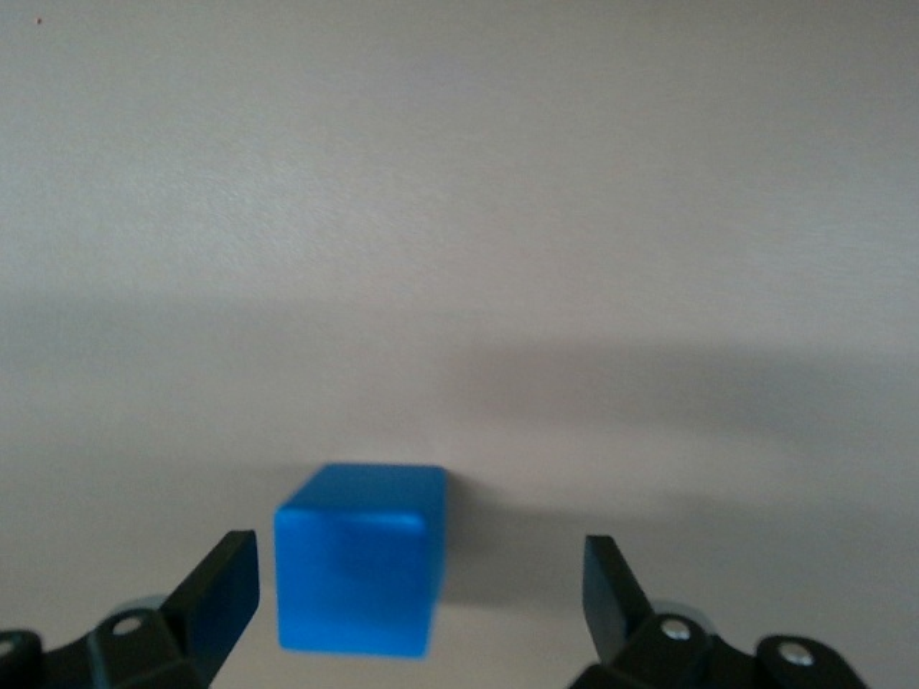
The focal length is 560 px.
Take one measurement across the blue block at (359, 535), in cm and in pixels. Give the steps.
Real size ≈ 6.4 cm
Endpoints: (356, 653), (362, 464)
Size in the image = sqrt((362 - 356)^2 + (653 - 464)^2) = 189 px
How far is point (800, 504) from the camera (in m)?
0.207
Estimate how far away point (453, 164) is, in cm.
20.4
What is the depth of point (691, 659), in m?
0.096
